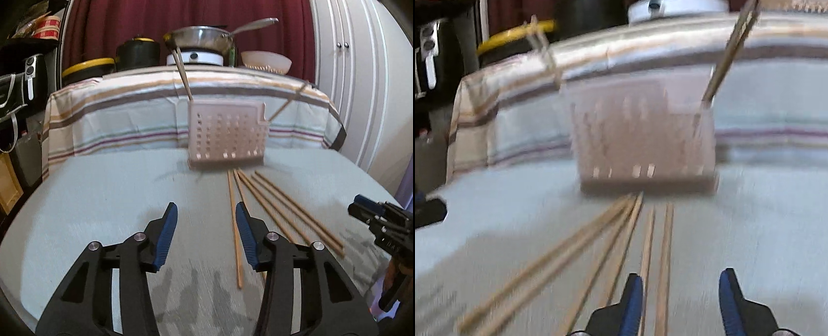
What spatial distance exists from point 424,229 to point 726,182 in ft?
1.546

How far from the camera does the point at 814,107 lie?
1.357 feet

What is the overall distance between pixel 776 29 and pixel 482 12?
1195 mm

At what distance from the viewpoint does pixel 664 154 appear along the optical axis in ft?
1.155

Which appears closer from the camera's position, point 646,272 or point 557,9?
point 646,272

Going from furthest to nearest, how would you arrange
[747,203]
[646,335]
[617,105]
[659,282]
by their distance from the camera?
[617,105]
[747,203]
[659,282]
[646,335]

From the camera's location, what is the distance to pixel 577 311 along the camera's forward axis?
0.672 feet

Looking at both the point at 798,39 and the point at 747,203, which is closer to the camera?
the point at 747,203

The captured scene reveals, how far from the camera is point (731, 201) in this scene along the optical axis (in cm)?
32.3

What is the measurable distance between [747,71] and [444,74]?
1055 millimetres

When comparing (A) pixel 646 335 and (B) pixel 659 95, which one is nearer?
(A) pixel 646 335

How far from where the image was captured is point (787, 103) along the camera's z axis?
0.436 m

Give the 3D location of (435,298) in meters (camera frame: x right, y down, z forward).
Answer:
(-0.196, 0.120, 0.243)

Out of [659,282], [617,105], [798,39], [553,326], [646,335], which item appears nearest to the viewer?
[646,335]

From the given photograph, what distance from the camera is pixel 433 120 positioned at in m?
1.012

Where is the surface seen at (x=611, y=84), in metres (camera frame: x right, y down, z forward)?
(-0.013, -0.096, 0.339)

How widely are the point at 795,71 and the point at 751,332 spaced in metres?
0.464

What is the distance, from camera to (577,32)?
781 millimetres

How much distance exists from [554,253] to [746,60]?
40.6 centimetres

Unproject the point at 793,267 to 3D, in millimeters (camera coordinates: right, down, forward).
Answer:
(134, 77, 199)

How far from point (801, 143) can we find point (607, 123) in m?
0.325

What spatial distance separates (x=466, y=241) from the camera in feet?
1.137

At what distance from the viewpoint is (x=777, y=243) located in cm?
23.2
